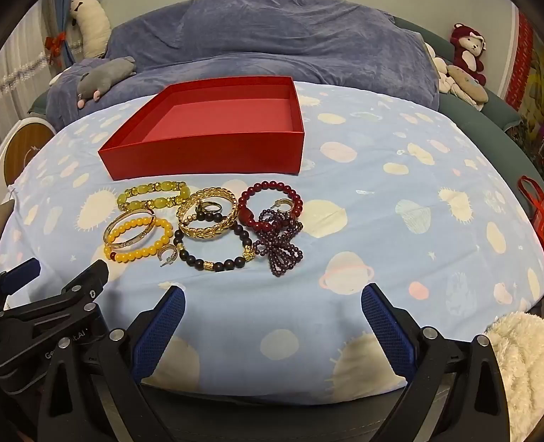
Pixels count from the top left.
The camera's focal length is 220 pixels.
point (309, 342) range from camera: 12.4 centimeters
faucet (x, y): not in this picture
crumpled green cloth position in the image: crumpled green cloth not found
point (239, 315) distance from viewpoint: 13.7 centimeters
